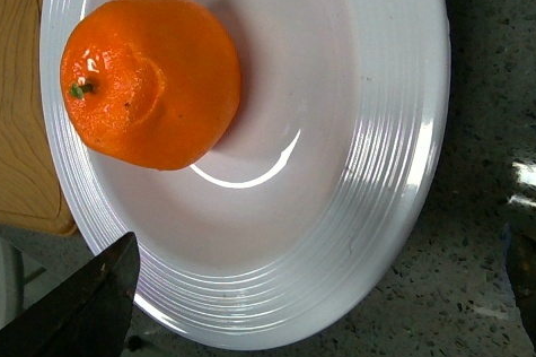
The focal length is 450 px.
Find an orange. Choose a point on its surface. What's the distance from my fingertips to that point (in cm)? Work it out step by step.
Where the fingertips would meet: at (312, 244), depth ≈ 10.0 cm
Orange: at (152, 75), depth ≈ 15.8 cm
Ahead = object depth − fingertip depth = 15.8 − 10.0 = 5.8 cm
Right of the fingertips ≈ -5.2 cm
Down from the fingertips ≈ -4.7 cm
Total distance = √(ahead² + right² + down²) = √(5.8² + (-5.2)² + (-4.7)²) = 9.1 cm
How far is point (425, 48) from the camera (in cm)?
12.1
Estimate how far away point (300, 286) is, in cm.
15.9
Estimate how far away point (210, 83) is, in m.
0.171
